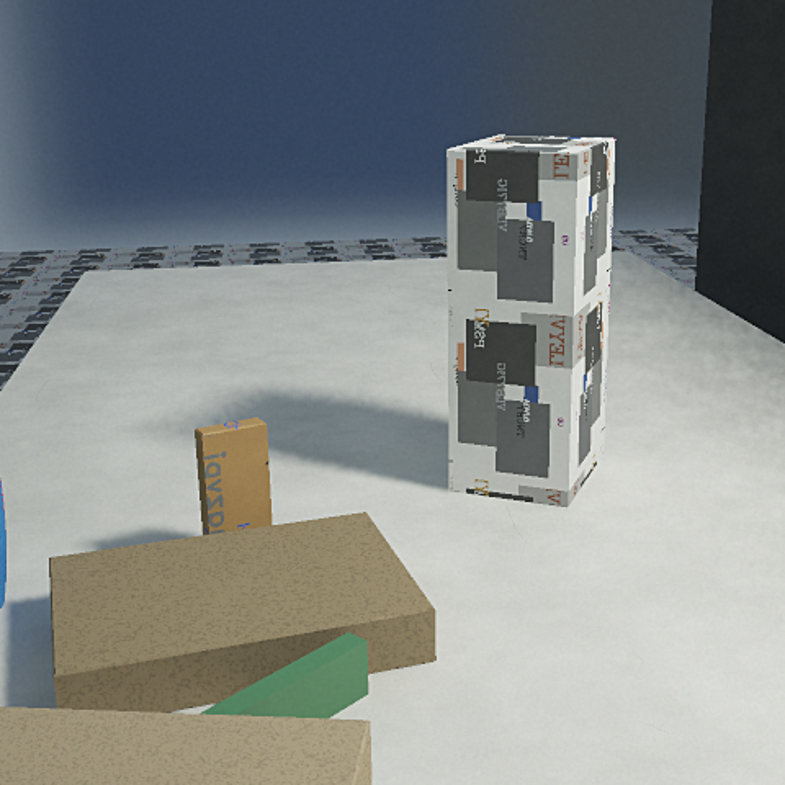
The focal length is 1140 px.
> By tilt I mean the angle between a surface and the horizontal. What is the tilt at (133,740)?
Around 0 degrees.
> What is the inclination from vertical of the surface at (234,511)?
Around 0 degrees.
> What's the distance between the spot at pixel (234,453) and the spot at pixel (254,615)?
Around 10.5 centimetres.
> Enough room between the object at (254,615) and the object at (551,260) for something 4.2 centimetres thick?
Yes.
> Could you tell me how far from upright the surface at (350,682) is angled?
Around 0 degrees.
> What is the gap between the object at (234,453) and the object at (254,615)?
Around 1.5 centimetres.
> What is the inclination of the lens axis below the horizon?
Around 18 degrees.
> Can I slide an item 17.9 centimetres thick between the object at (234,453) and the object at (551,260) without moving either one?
No.
